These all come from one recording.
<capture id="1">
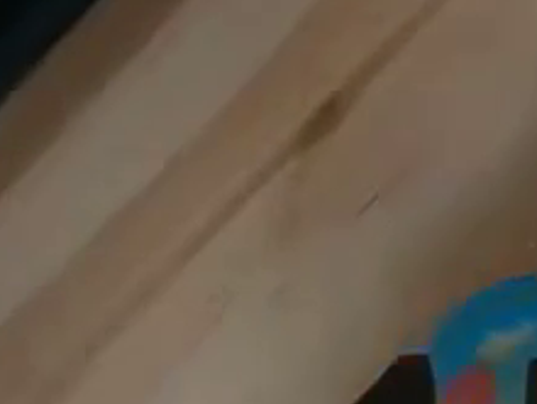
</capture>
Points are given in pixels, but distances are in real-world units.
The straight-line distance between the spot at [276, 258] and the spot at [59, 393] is 3.1 inches.
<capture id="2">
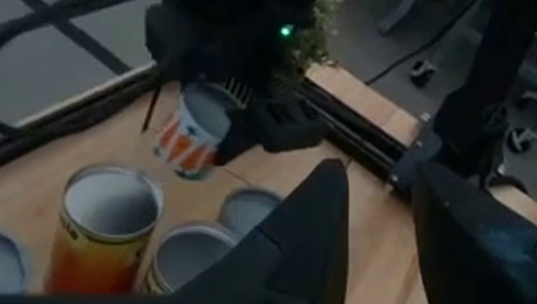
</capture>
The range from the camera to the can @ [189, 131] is 18.1 inches.
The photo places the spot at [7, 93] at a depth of 74.5 inches.
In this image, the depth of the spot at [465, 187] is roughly 3.5 inches.
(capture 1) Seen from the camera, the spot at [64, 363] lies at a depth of 10.0 inches.
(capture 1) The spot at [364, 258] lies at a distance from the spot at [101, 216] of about 3.0 inches.
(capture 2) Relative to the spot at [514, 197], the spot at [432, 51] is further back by 90.9 inches.
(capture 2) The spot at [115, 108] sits 27.4 inches from the camera.
